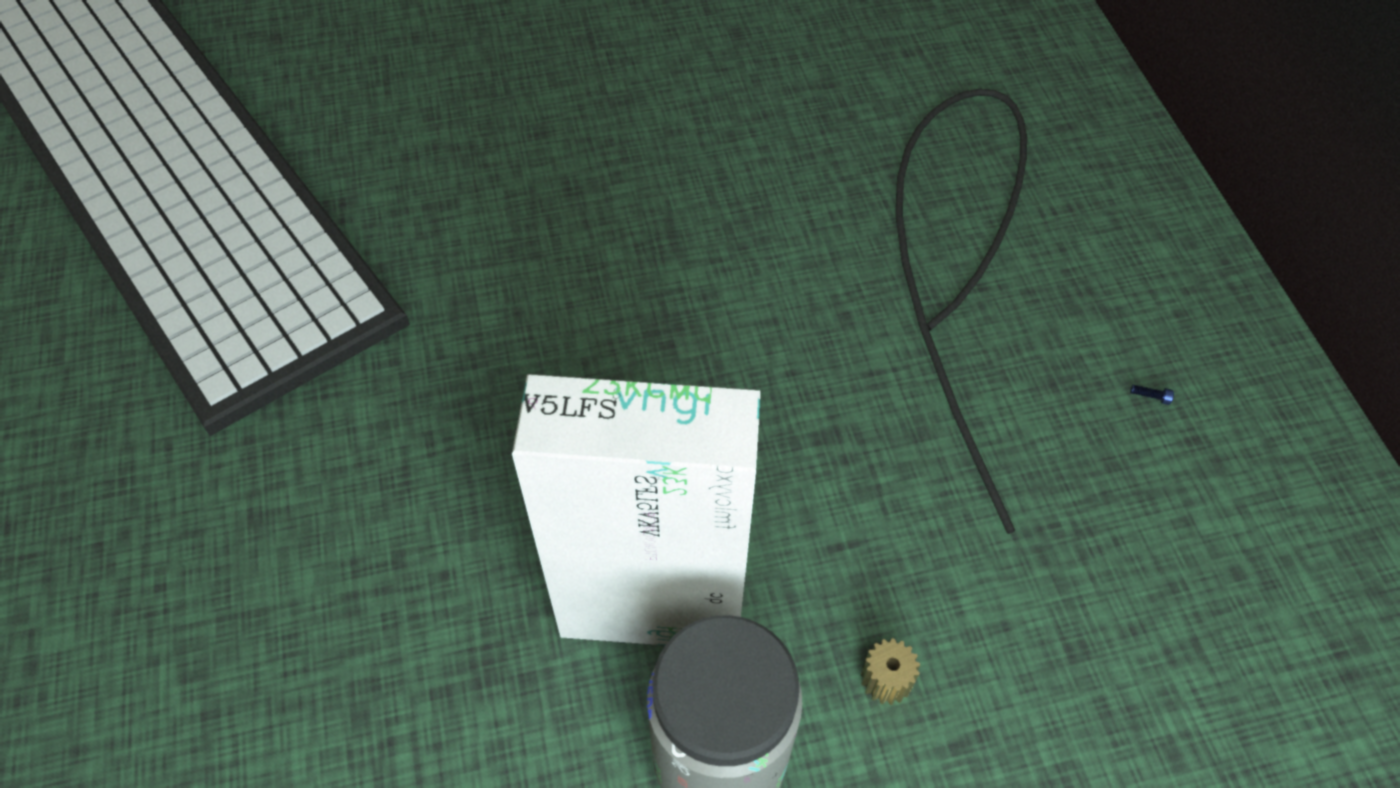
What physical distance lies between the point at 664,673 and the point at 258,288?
381 millimetres

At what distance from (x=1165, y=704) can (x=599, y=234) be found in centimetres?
42.7

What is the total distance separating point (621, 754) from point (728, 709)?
0.123 metres

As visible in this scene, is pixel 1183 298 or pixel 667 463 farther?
pixel 1183 298

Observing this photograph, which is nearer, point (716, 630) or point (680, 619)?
point (716, 630)

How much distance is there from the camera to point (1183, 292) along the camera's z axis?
2.351ft

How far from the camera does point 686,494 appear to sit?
44.6 cm

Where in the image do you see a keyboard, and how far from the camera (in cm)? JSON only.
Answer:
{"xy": [187, 204], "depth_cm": 72.6}

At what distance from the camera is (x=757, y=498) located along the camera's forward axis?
63.7 cm

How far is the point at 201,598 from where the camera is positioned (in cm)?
60.2

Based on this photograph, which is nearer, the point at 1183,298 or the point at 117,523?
the point at 117,523

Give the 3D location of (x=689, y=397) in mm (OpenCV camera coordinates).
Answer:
(-4, 1, 442)

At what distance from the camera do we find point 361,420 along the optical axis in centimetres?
66.2

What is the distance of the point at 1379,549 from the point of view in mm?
623

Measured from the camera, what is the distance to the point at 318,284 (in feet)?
2.274

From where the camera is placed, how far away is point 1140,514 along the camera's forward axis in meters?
0.633

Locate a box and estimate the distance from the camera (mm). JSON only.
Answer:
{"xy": [638, 501], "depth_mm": 454}

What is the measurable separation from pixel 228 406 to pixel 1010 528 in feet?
1.450

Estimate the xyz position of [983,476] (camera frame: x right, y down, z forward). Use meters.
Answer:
(0.159, 0.046, 0.641)
